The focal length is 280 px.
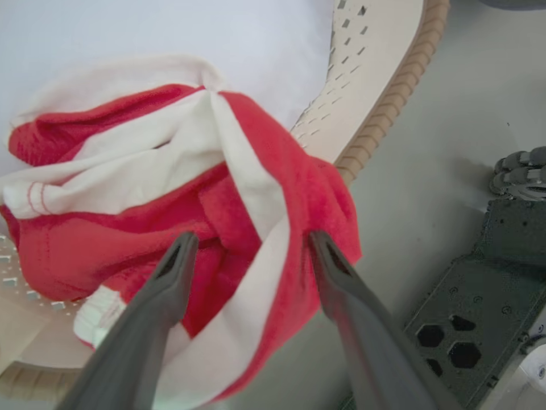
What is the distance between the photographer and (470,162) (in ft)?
1.270

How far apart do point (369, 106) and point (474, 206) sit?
340 millimetres

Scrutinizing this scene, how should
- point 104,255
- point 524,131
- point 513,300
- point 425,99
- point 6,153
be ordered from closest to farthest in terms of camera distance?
point 104,255, point 6,153, point 513,300, point 425,99, point 524,131

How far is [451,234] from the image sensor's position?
0.382 m

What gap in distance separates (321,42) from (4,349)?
269 millimetres

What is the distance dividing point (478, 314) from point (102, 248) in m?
0.347

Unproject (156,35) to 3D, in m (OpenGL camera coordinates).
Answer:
(-0.084, 0.123, -0.196)

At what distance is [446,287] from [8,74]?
457 mm

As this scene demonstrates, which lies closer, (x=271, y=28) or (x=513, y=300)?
(x=271, y=28)

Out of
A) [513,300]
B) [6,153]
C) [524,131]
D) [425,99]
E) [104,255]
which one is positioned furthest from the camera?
[524,131]

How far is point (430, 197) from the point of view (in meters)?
0.365

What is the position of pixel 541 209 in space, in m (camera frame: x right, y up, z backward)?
(0.294, -0.005, -0.319)

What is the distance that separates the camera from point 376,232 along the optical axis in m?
0.337

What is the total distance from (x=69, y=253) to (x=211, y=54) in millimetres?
170

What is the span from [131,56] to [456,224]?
1.363 feet

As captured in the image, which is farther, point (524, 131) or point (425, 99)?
point (524, 131)

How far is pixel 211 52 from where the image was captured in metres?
0.211

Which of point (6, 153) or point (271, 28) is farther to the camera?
point (271, 28)

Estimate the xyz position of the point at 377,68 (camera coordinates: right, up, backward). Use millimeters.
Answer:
(56, 73, -155)

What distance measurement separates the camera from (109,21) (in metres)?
0.185

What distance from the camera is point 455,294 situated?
1.069ft

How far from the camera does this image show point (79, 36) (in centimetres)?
17.9

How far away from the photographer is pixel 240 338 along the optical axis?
0.092m
